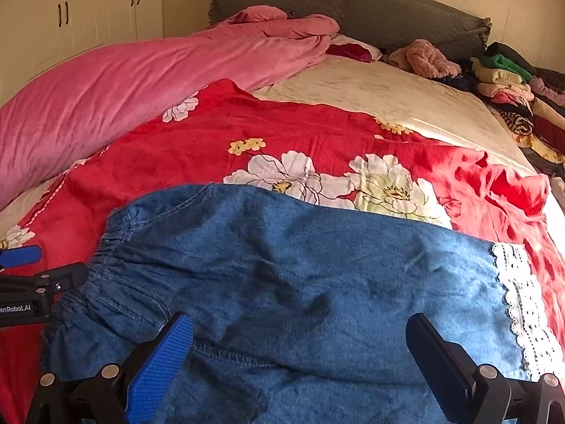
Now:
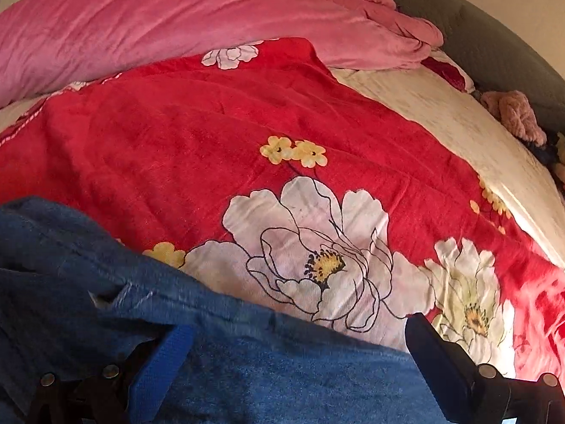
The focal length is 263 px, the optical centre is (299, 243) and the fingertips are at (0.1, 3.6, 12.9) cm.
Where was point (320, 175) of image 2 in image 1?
[264, 151]
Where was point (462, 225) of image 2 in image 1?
[363, 147]
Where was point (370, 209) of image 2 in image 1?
[299, 158]
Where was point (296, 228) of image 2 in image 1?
[261, 178]
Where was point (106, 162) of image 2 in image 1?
[141, 189]
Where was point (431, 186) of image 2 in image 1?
[336, 135]
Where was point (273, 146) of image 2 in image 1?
[234, 147]
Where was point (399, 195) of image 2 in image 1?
[313, 145]
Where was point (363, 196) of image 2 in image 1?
[292, 153]
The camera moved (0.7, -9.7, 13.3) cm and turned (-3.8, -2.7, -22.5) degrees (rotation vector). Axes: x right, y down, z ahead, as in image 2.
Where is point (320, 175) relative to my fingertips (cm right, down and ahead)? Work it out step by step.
Same point in image 1: (264, 151)
Lens distortion: too large to triangulate
Estimated depth: about 18.8 cm
Right of the camera = (x - centre x) * depth / focal length = (320 - 299) * 18.8 / 263 = 1.5 cm
Down from the camera = (y - centre y) * depth / focal length = (175 - 243) * 18.8 / 263 = -4.9 cm
Offset = (right, down, depth) - fingertips = (1.5, -4.9, 18.8) - (0.1, 3.6, 12.9) = (1.4, -8.5, 5.9) cm
Is that point where the fingertips would close? no
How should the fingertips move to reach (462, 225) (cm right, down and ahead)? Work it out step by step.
Same point in image 1: (363, 147)
Lens distortion: too large to triangulate
Estimated depth: about 21.8 cm
Right of the camera: about 15.7 cm
Down from the camera: about -1.7 cm
Offset = (right, down, depth) - fingertips = (15.7, -1.7, 21.8) - (0.1, 3.6, 12.9) = (15.6, -5.3, 8.9) cm
Is that point where the fingertips would close? no
